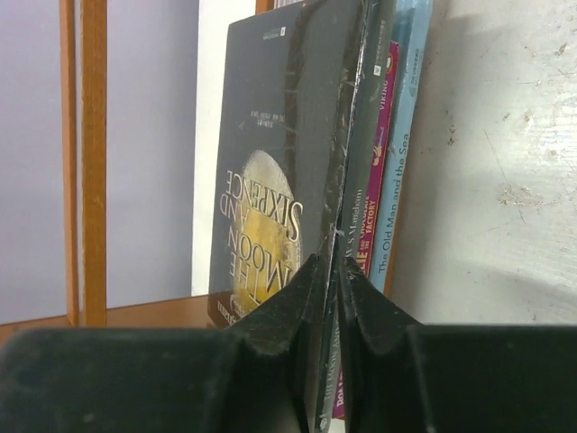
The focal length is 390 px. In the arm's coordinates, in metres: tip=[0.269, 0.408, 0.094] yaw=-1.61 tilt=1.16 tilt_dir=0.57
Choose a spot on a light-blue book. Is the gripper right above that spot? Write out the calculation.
Light-blue book: at (411, 23)
Where the gripper would land: (463, 249)
Gap right in the picture: about -0.002 m
Gap up in the picture: about 0.105 m
Picture right, in the arm's axes = (cos(yaw), sin(yaw)) = (cos(-1.61), sin(-1.61)) = (-0.039, -0.999)
Picture up, in the arm's axes = (-sin(yaw), cos(yaw)) = (0.999, -0.039)
Move = gap right * picture right + gap up * picture up = -0.002 * (-0.039, -0.999) + 0.105 * (0.999, -0.039) = (0.105, -0.002) m
Goal = tip + move = (0.269, 0.408) + (0.105, -0.002) = (0.374, 0.406) m
Length of the move = sqrt(0.105^2 + (-0.002)^2) = 0.105 m
Lined up (within 0.02 m)? 0.105 >= 0.02, so no
